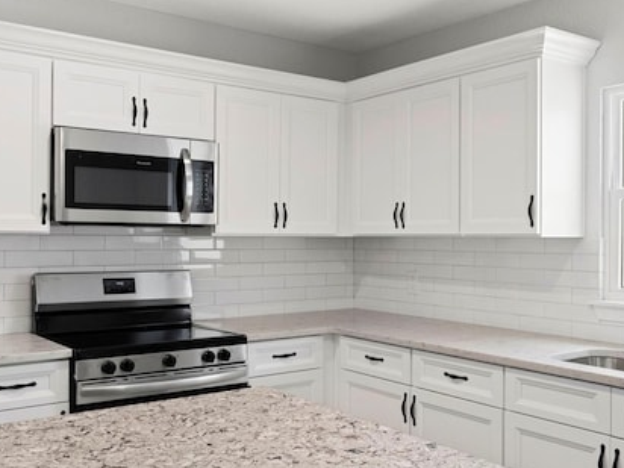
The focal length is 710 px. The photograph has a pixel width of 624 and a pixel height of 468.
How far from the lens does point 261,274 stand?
14.5 feet

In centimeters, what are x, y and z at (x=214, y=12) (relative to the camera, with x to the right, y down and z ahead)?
(-54, -124, 405)

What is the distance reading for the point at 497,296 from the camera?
378 cm

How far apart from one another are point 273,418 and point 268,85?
8.54 ft

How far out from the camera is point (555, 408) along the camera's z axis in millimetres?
2663

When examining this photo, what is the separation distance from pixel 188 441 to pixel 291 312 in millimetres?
2962

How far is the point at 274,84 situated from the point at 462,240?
1.38 meters

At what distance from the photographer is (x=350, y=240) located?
4837 mm

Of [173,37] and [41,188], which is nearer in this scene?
[41,188]

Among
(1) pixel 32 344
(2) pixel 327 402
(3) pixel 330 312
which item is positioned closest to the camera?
(1) pixel 32 344

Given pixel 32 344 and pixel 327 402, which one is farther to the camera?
pixel 327 402

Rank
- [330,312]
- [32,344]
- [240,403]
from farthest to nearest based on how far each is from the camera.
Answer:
[330,312] → [32,344] → [240,403]

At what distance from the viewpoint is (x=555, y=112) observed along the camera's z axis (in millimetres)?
3222

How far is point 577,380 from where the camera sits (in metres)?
2.58

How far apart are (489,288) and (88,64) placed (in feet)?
7.63

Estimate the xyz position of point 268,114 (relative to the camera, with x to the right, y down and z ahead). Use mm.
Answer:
(-238, -670, 4024)

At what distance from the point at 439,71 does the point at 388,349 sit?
1.44 m

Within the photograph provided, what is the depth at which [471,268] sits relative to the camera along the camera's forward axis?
394 centimetres

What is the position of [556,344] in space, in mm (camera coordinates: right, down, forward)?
(1112, 503, 3162)

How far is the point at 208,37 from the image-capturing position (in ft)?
13.9

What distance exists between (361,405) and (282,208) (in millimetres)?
1186

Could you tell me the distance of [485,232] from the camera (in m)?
3.40

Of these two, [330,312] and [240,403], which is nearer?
[240,403]
